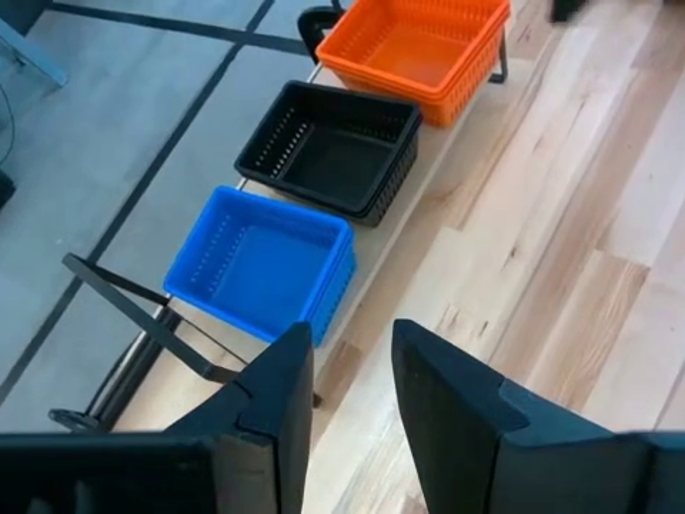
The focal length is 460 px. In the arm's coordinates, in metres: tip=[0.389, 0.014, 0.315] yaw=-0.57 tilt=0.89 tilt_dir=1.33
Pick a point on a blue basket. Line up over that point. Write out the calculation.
Blue basket: pixel (259, 263)
Where the gripper would land: (471, 455)
Gap right in the image ≈ -0.177 m
Gap up in the image ≈ 0.185 m
Image right, in the arm's axes = (cos(yaw), sin(yaw)) = (cos(-0.57), sin(-0.57)) = (0.842, -0.540)
Image up, in the arm's axes = (-sin(yaw), cos(yaw)) = (0.540, 0.842)
Move = gap right × image right + gap up × image up = -0.177 × (0.842, -0.540) + 0.185 × (0.540, 0.842) = (-0.049, 0.251) m
Goal = tip + move = (0.389, 0.014) + (-0.049, 0.251) = (0.340, 0.265) m
Distance to move = √((-0.049)² + 0.251²) = 0.256 m
Lined up to begin with (within 0.02 m)? 0.256 ≥ 0.02, so no
